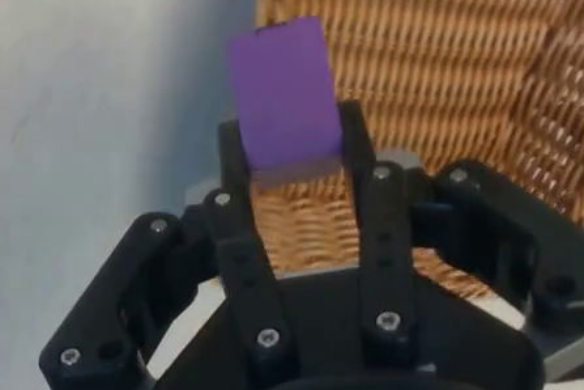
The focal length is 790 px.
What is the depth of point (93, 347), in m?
0.160
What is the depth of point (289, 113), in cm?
20.6
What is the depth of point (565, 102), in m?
0.381
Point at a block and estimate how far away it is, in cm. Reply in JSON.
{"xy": [285, 101], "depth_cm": 20.6}
